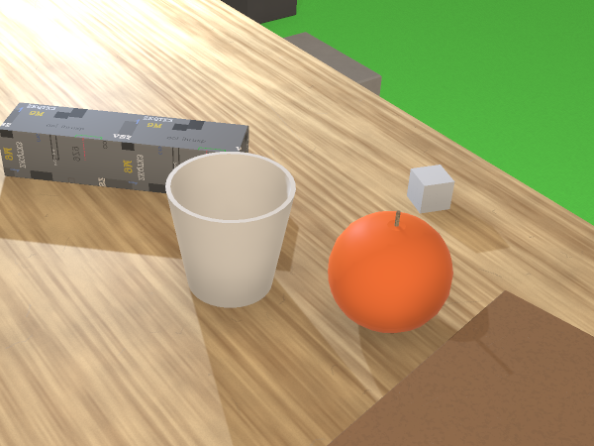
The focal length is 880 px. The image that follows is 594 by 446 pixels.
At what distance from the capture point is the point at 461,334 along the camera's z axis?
1.575ft

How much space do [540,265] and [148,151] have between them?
0.955 ft

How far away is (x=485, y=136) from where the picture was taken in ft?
7.881

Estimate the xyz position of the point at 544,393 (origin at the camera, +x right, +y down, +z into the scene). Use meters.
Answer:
(0.126, 0.087, 0.447)

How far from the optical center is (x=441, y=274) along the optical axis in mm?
515

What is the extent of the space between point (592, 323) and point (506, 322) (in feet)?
0.347

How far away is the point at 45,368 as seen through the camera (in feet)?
1.669

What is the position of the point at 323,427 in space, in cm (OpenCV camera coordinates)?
(1.4, 11.3, 48.3)

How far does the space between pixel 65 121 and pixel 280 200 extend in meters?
0.202

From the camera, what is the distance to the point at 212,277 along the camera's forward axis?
54.1cm

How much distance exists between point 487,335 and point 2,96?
49.9cm

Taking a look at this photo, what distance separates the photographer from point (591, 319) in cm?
56.9

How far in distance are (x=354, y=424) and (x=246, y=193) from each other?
20.5 centimetres

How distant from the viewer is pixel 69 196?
2.140ft

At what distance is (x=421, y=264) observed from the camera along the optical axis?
508mm

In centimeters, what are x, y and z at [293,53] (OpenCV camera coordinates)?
(-0.3, -16.9, 87.5)

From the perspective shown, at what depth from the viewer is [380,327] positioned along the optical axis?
52.3 centimetres
